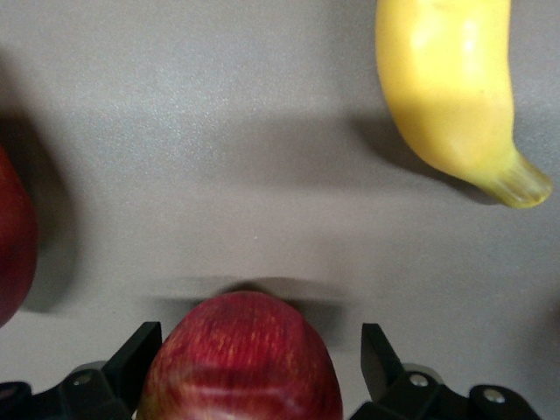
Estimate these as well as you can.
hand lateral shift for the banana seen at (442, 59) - Right: 2 inches
